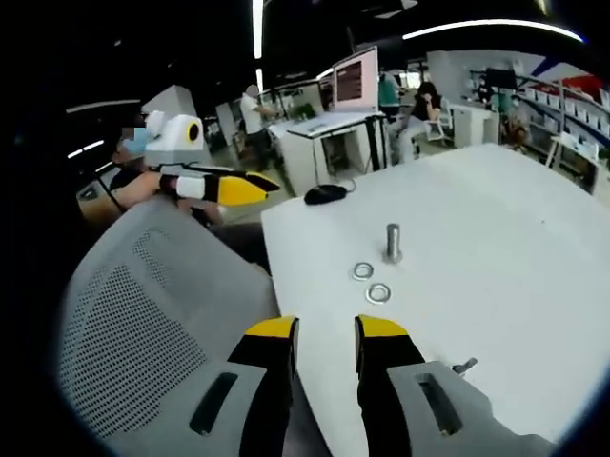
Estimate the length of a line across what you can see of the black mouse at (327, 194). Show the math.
True size ≈ 10.2 cm
Endpoints: (306, 194), (345, 194)
Apparent size = 345 − 306 = 39 px
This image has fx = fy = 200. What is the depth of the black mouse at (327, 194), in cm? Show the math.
Distance = focal length × true size ÷ apparent size = 200 × 10.2 ÷ 39 = 52.3 cm
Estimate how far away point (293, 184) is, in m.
2.308
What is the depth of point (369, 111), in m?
0.589
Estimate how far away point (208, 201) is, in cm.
19.3
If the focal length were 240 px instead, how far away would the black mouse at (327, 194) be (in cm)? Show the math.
Distance = focal length × true size ÷ apparent size = 240 × 10.2 ÷ 39 = 62.8 cm
